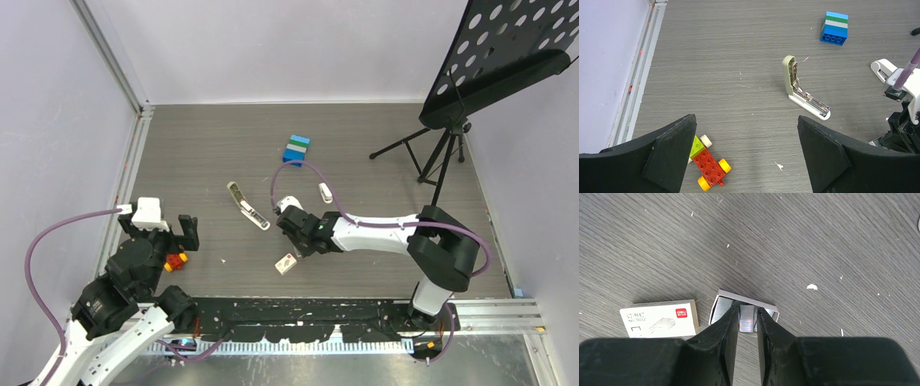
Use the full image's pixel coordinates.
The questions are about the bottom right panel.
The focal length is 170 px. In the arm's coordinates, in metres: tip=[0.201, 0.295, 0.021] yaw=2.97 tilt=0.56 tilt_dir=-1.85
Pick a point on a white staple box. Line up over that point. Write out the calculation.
White staple box: pixel (659, 318)
Going straight down, the gripper lands at: (746, 307)
Error right in the picture ≈ -0.071 m
Error up in the picture ≈ -0.003 m
Picture right, in the arm's axes = (cos(yaw), sin(yaw)) = (cos(2.97), sin(2.97)) = (-0.985, 0.171)
Picture up, in the arm's axes = (-sin(yaw), cos(yaw)) = (-0.171, -0.985)
Move = error right × picture right + error up × picture up = -0.071 × (-0.985, 0.171) + (-0.003) × (-0.171, -0.985) = (0.070, -0.009) m
New position = tip + move = (0.201, 0.295) + (0.070, -0.009) = (0.271, 0.286) m
Distance to move = √(0.070² + (-0.009)²) = 0.071 m
Lined up already (within 0.02 m)? 0.071 ≥ 0.02, so no
